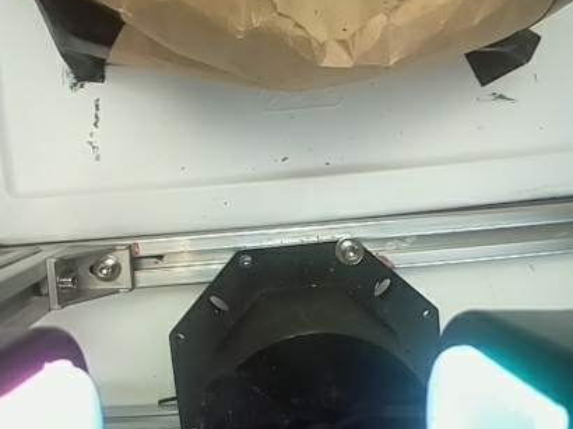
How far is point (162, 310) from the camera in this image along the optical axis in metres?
0.288

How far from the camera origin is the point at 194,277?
10.97 inches

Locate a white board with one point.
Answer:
[283, 153]

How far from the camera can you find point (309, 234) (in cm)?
27.8

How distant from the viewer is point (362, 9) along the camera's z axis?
0.258 metres

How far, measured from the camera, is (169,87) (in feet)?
0.882

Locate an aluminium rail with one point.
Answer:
(382,246)

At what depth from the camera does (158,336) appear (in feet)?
0.946

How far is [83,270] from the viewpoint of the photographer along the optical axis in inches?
10.47

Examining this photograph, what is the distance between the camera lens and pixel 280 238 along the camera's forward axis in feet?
0.914
